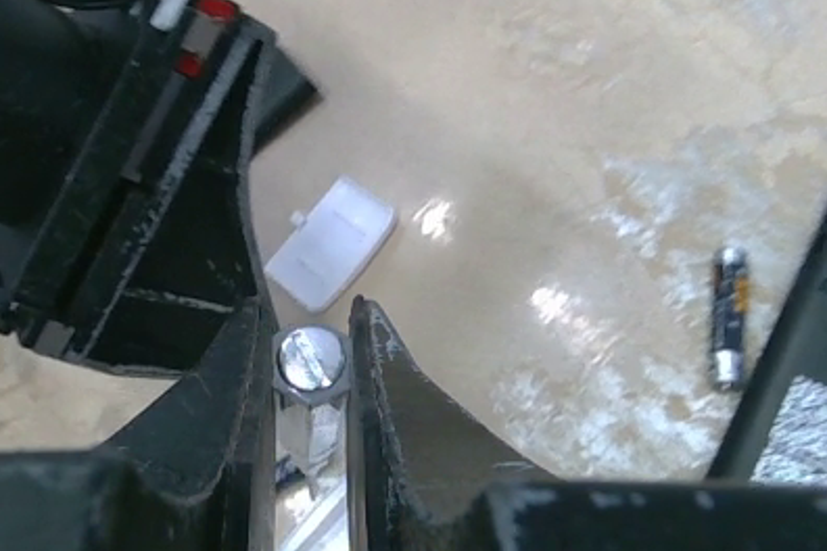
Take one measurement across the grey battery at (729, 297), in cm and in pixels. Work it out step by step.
Actual size ≈ 4.4 cm
Endpoints: (727, 389), (731, 247)
Size in pixels = √((731 - 727)² + (389 - 247)²) = 142 px
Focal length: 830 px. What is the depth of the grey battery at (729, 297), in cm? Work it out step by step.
Distance = focal length × actual size / size in pixels = 830 × 4.4 / 142 = 25.7 cm
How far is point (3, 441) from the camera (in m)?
0.343
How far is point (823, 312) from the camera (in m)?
0.230
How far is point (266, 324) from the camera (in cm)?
12.9
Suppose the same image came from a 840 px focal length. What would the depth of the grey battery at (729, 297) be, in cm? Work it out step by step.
Distance = focal length × actual size / size in pixels = 840 × 4.4 / 142 = 26.0 cm
